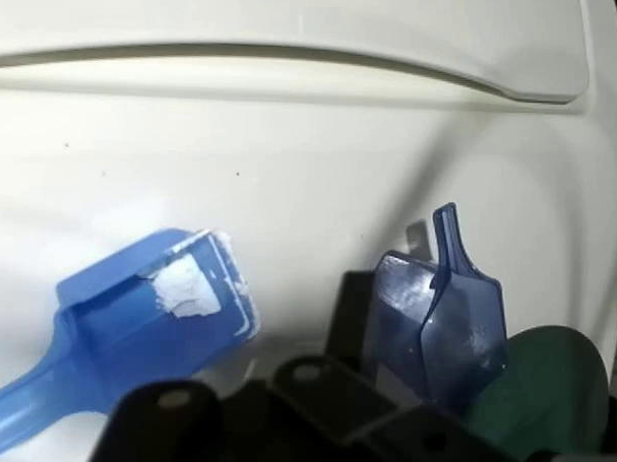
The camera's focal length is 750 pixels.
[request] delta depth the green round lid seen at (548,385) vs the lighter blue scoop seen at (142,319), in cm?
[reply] 20.1 centimeters.
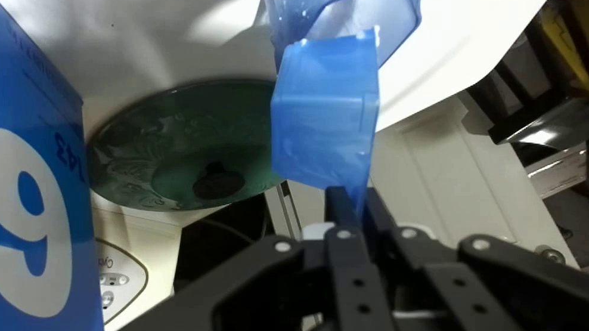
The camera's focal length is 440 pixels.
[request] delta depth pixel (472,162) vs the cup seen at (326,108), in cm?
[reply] 129.4 centimeters.
